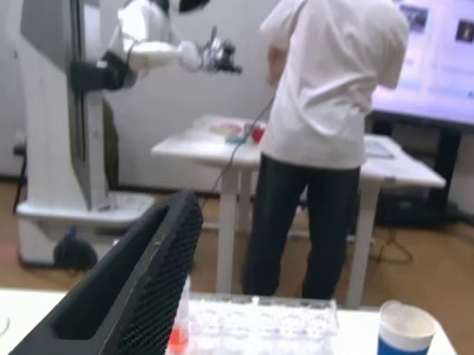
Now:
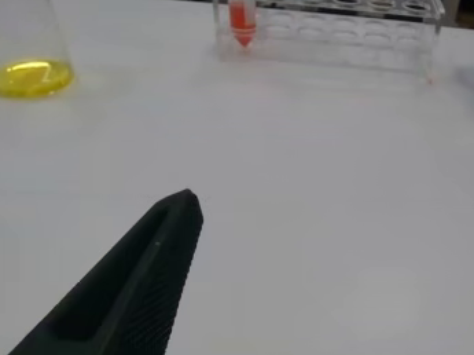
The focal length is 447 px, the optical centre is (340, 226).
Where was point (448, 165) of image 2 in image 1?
out of view
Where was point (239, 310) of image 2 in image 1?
out of view
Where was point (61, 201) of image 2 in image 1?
out of view
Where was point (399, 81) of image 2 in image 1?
out of view
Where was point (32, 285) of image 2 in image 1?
out of view
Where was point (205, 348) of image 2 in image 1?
out of view
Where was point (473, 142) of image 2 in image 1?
out of view
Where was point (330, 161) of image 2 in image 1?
out of view
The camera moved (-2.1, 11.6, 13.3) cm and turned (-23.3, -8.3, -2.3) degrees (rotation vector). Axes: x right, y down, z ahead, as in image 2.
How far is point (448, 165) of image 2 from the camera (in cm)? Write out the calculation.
Match in image 1: out of view, so can't triangulate
Depth ≈ 38.6 cm
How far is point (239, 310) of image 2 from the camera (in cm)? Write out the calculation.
Match in image 1: out of view, so can't triangulate
Depth ≈ 26.5 cm
